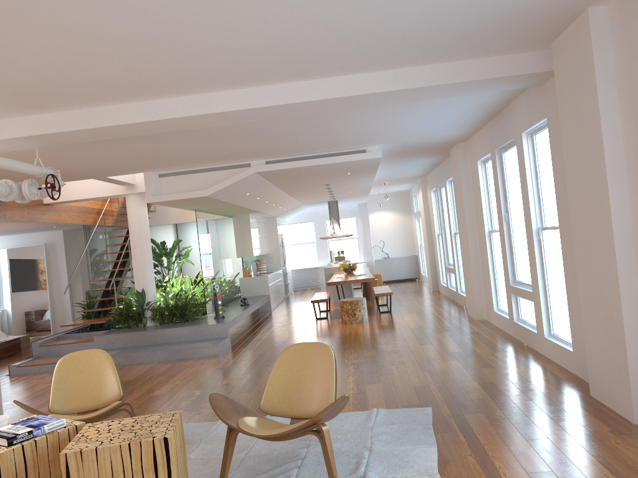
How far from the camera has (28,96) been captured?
4260mm

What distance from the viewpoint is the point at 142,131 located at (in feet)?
16.7

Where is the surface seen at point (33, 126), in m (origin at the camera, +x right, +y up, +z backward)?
(-2.47, 0.98, -4.79)

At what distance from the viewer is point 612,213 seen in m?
3.68

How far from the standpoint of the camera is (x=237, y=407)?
3616 millimetres

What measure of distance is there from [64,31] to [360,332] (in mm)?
6218

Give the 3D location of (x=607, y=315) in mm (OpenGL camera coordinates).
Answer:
(2040, -545, -3911)

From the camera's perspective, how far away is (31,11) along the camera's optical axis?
2892mm

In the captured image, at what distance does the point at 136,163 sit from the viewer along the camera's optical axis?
7134mm

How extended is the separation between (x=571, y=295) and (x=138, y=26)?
13.3 ft

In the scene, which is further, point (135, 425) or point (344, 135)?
point (344, 135)

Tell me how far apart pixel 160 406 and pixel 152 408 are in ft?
0.27

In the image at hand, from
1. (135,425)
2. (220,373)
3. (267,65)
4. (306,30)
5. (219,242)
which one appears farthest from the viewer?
(219,242)

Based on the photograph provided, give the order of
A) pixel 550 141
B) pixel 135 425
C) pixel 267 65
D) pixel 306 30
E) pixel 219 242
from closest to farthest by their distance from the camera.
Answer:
pixel 135 425, pixel 306 30, pixel 267 65, pixel 550 141, pixel 219 242

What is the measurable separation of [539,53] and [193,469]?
13.6 ft

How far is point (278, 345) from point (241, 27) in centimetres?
552

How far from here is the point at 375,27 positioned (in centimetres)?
362

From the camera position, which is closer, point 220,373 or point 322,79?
point 322,79

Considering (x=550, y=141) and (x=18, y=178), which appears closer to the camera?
(x=550, y=141)

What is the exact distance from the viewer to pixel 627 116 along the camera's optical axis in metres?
3.58

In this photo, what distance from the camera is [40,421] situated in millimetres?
3242

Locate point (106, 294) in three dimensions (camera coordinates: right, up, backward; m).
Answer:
(-3.92, -1.03, -10.18)

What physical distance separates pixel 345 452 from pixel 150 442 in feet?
4.65
